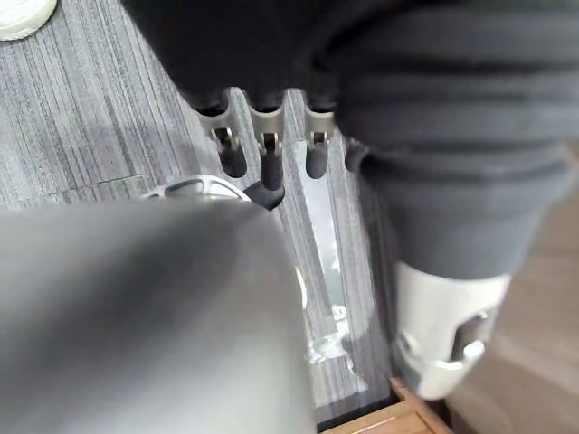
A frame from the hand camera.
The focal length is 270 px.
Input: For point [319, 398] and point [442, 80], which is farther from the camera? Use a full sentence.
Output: Between point [319, 398] and point [442, 80], the greater distance from the camera belongs to point [319, 398].
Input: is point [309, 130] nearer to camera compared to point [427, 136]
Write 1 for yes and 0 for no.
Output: 0
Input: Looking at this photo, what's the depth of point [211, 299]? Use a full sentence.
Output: In this image, the depth of point [211, 299] is roughly 10.2 centimeters.
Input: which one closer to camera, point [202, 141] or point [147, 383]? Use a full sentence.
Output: For point [202, 141] versus point [147, 383], closer to the camera is point [147, 383].
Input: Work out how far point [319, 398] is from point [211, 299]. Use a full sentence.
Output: Taking depth into account, point [319, 398] and point [211, 299] are 68.0 centimeters apart.
